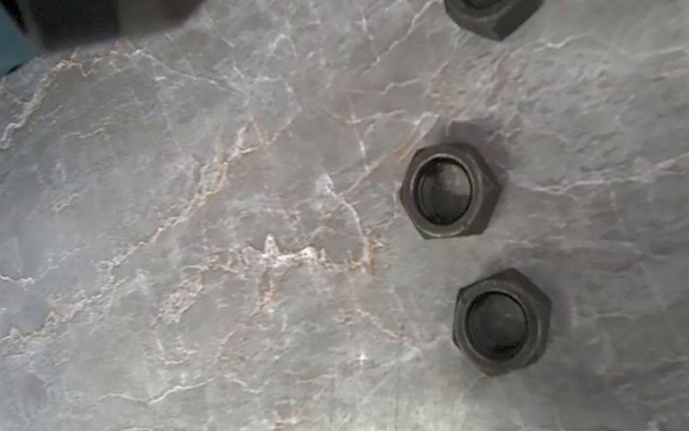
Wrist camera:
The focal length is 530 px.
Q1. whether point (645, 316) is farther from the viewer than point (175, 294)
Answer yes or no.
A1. no

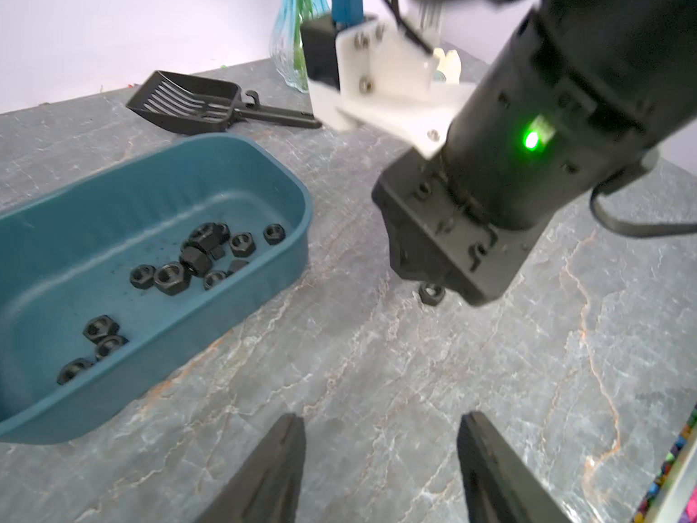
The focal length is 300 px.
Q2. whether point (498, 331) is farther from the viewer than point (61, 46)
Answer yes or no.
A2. no

